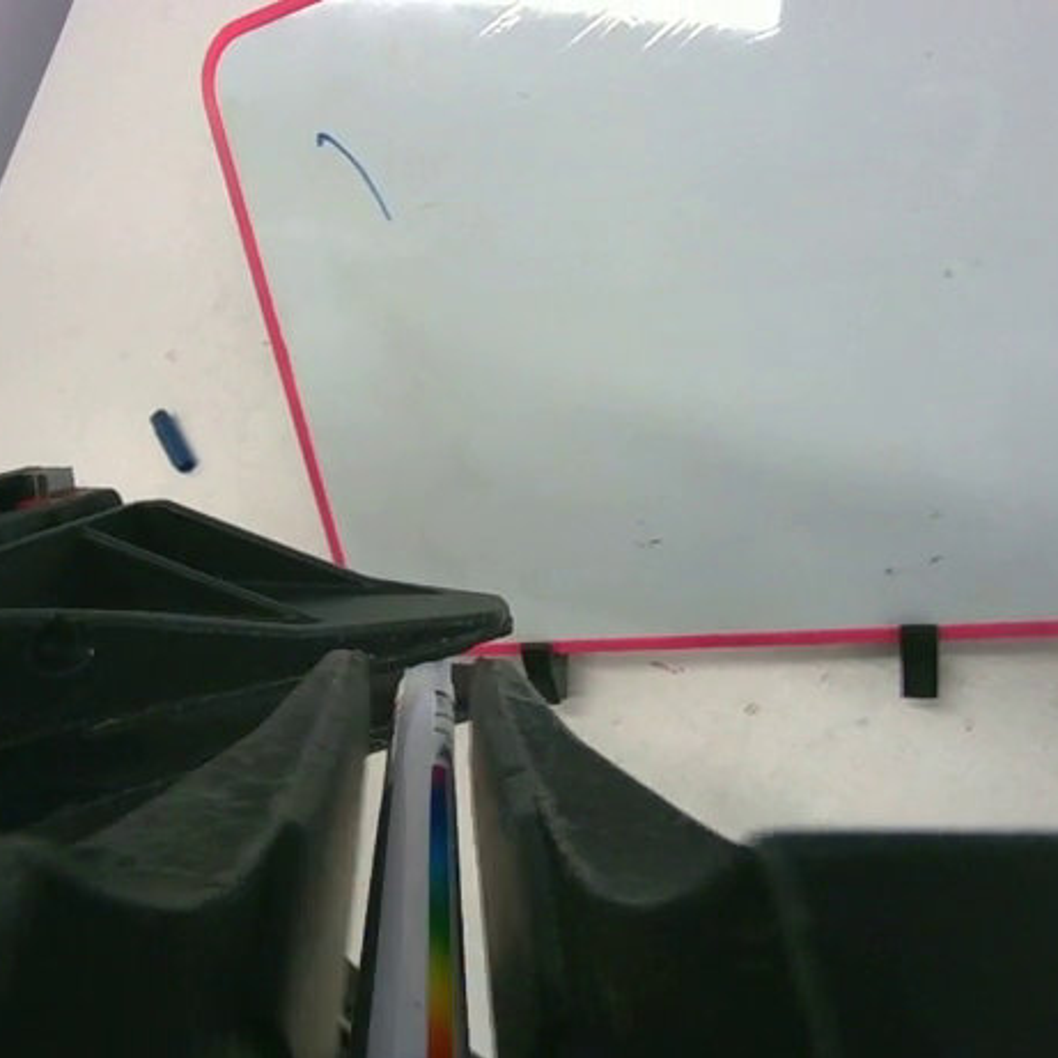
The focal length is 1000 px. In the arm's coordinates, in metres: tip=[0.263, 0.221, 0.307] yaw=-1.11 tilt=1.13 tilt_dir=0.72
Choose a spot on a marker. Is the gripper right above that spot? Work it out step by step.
Marker: pixel (398, 1038)
Spot straight below the gripper: (774, 719)
Gap right in the image: about 0.027 m (measured in the arm's xy plane; from this camera angle, the point appears left of the landing spot)
Gap up in the image: about -0.036 m
Image right, in the arm's axes = (cos(yaw), sin(yaw)) = (cos(-1.11), sin(-1.11)) = (0.445, -0.896)
Image up, in the arm's axes = (-sin(yaw), cos(yaw)) = (0.896, 0.445)
Move = gap right * image right + gap up * image up = 0.027 * (0.445, -0.896) + (-0.036) * (0.896, 0.445) = (-0.020, -0.040) m
Goal = tip + move = (0.263, 0.221) + (-0.020, -0.040) = (0.243, 0.181) m
Distance to move = sqrt((-0.020)^2 + (-0.040)^2) = 0.045 m
Lined up (within 0.02 m)? 0.045 >= 0.02, so no
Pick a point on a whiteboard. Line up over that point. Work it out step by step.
Whiteboard: pixel (769, 292)
Spot straight below the gripper: (774, 719)
Gap right in the image: about 0.024 m
Gap up in the image: about 0.143 m
Image right, in the arm's axes = (cos(yaw), sin(yaw)) = (cos(-1.11), sin(-1.11)) = (0.445, -0.896)
Image up, in the arm's axes = (-sin(yaw), cos(yaw)) = (0.896, 0.445)
Move = gap right * image right + gap up * image up = 0.024 * (0.445, -0.896) + 0.143 * (0.896, 0.445) = (0.139, 0.042) m
Goal = tip + move = (0.263, 0.221) + (0.139, 0.042) = (0.402, 0.263) m
Distance to move = sqrt(0.139^2 + 0.042^2) = 0.145 m
Lined up to begin with (within 0.02 m)? 0.145 >= 0.02, so no
